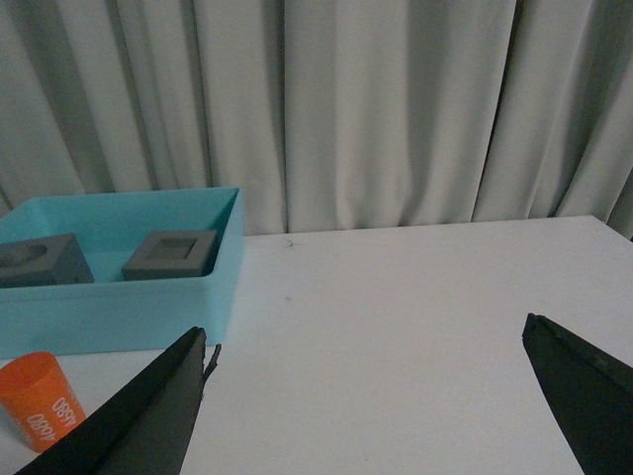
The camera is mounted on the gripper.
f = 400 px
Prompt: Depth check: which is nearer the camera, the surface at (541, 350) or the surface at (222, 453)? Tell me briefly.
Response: Going with the surface at (541, 350).

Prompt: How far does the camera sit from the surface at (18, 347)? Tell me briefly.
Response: That's 44.3 centimeters.

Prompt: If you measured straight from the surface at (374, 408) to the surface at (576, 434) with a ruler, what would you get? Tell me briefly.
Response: The distance is about 32.3 centimeters.

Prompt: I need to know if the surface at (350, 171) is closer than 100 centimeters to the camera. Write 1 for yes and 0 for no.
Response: 1

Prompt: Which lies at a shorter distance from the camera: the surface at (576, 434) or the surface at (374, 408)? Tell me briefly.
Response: It looks like the surface at (576, 434) is nearer.

